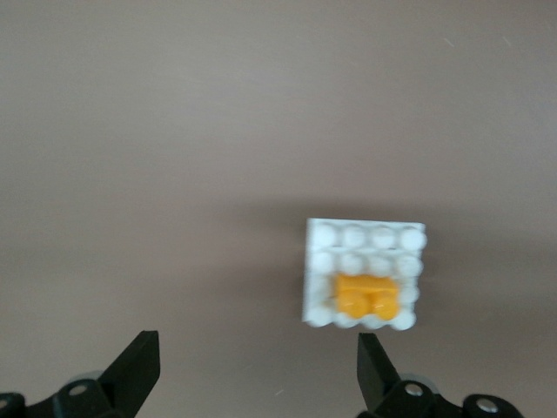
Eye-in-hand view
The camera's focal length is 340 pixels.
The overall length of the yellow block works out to 0.062 m.
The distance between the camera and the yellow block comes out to 0.343 m.
